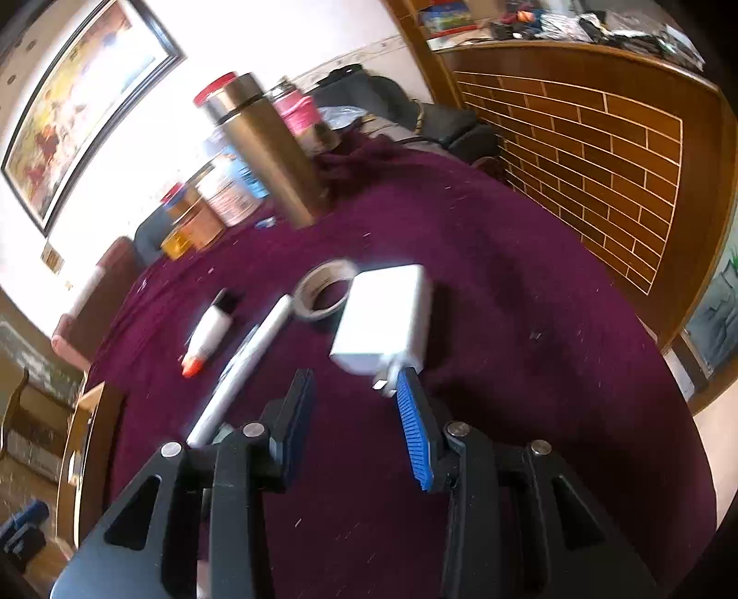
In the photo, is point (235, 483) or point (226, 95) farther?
point (226, 95)

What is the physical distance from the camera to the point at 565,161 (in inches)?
21.99

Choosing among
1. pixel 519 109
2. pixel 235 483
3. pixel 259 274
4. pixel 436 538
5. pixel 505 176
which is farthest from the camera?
pixel 505 176

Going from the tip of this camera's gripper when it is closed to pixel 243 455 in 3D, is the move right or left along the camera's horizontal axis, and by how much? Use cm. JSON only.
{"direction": "left", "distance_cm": 3.1}

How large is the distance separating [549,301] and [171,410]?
1.053ft

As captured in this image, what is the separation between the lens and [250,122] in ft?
0.743

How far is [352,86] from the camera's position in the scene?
1.143m

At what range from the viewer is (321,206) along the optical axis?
305 millimetres

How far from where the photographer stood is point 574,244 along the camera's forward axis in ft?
0.445

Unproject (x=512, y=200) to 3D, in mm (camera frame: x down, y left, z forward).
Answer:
(-73, -113, 172)

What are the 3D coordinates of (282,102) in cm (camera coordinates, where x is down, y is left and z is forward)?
(-37.8, 13.8, 42.7)

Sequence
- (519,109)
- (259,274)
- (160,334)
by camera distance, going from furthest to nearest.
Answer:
(519,109)
(160,334)
(259,274)

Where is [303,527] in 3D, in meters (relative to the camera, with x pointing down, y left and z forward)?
(0.118, 0.027, 0.112)

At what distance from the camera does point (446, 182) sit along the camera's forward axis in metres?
0.209

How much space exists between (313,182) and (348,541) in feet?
1.032

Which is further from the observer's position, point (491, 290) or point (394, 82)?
point (394, 82)

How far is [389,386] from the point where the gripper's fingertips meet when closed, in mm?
20

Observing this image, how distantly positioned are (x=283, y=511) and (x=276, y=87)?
24.10 inches

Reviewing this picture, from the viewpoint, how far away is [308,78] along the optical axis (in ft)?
3.972

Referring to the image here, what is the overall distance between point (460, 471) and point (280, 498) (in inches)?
4.63

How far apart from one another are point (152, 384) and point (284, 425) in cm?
30.8

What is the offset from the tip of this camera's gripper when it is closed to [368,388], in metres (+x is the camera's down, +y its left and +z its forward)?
(0.012, -0.007, 0.025)

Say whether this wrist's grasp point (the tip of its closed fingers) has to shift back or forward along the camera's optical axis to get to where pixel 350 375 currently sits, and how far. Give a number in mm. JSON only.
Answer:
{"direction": "forward", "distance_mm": 36}

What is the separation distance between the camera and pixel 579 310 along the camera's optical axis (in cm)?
11.1

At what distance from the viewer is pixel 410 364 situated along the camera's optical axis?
135 millimetres

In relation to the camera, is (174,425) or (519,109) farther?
(519,109)

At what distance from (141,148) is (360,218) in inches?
72.75
